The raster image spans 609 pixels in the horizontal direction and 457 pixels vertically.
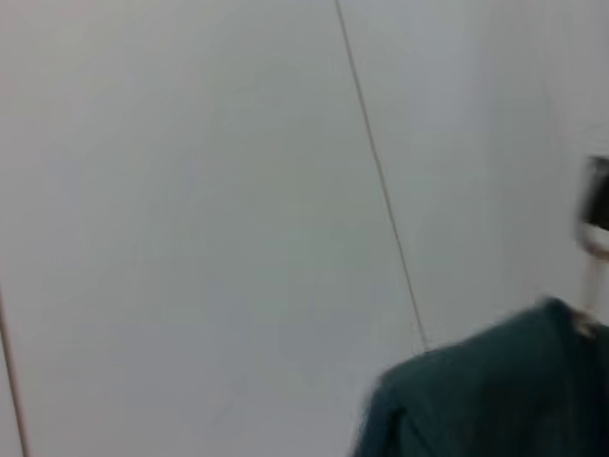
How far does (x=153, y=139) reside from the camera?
53.9 cm

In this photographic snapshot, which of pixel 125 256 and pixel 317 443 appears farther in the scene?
pixel 317 443

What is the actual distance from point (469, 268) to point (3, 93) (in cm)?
46.7

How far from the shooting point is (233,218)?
0.571m

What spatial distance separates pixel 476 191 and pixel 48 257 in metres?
0.476

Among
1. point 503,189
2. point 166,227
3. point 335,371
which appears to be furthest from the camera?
point 503,189

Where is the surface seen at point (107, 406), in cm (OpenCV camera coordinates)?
(-11.8, 10.7, 46.8)

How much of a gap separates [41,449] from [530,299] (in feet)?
1.798

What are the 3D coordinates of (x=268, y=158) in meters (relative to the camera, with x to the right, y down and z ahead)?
(-0.028, -0.055, 0.612)

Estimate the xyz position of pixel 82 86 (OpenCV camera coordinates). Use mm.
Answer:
(-145, -93, 510)

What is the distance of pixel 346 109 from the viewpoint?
2.275 feet

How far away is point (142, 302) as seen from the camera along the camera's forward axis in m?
0.502

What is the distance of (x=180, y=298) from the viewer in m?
0.522

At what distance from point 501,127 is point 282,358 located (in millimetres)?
431

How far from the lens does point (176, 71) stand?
56.8 centimetres

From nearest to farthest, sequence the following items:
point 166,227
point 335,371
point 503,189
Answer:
point 166,227 → point 335,371 → point 503,189

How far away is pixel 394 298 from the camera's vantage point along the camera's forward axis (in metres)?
0.675

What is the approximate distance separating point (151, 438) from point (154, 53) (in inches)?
10.51

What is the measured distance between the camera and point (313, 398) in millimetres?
584

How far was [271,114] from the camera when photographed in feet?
2.055

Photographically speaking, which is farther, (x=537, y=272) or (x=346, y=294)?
(x=537, y=272)

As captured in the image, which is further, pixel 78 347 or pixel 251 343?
pixel 251 343

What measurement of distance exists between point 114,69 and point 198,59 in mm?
76
